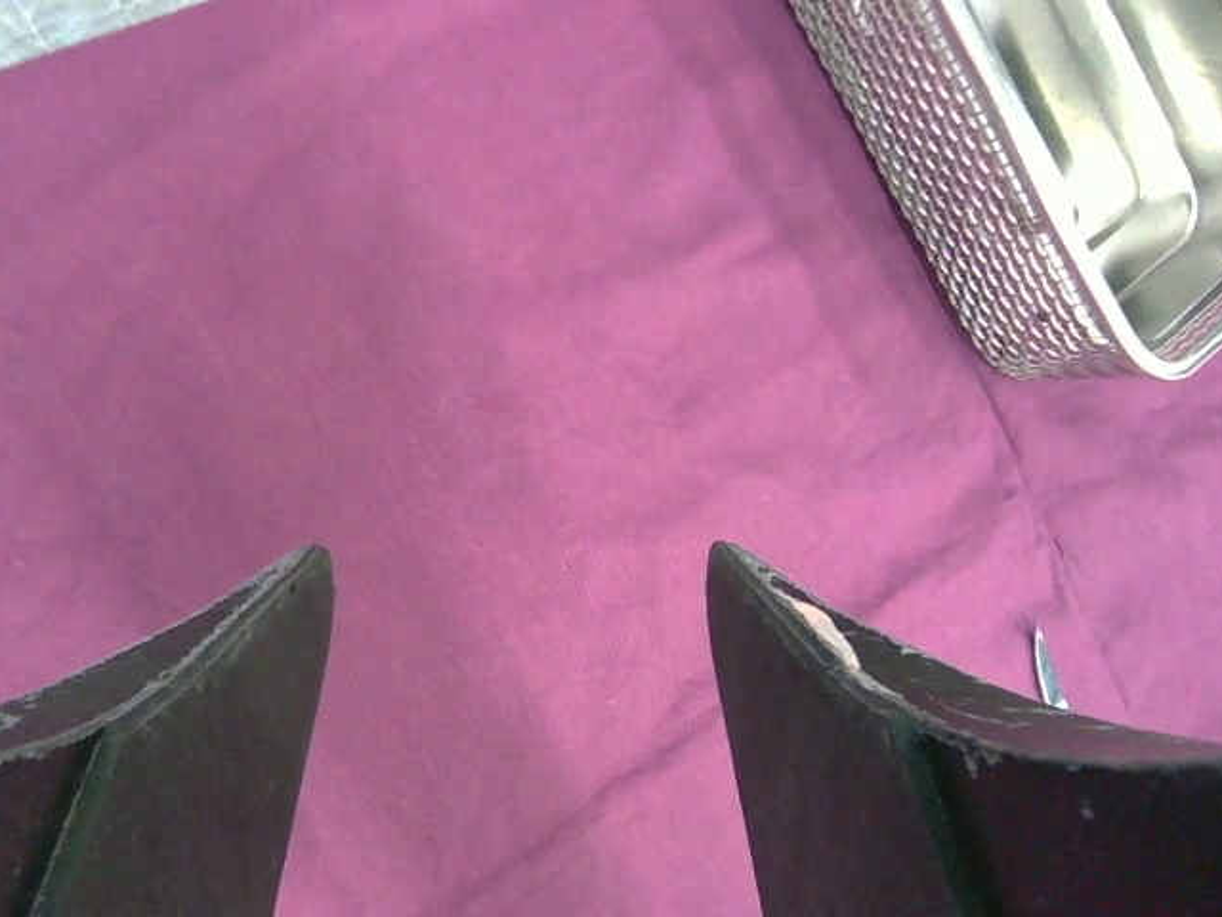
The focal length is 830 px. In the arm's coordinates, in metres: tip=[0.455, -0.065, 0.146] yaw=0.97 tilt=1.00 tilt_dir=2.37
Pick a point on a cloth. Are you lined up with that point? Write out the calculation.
Cloth: at (426, 285)
Going straight down, the gripper lands at: (416, 554)
Gap right in the picture ≈ 0.003 m
Gap up in the picture ≈ 0.092 m
Picture right, in the arm's axes = (cos(yaw), sin(yaw)) = (cos(0.97), sin(0.97)) = (0.565, 0.825)
Picture up, in the arm's axes = (-sin(yaw), cos(yaw)) = (-0.825, 0.565)
Move = gap right × picture right + gap up × picture up = 0.003 × (0.565, 0.825) + 0.092 × (-0.825, 0.565) = (-0.074, 0.054) m
New position = tip + move = (0.455, -0.065) + (-0.074, 0.054) = (0.381, -0.011) m
Distance to move = √((-0.074)² + 0.054²) = 0.092 m
Lined up (within 0.02 m)? 0.092 ≥ 0.02, so no
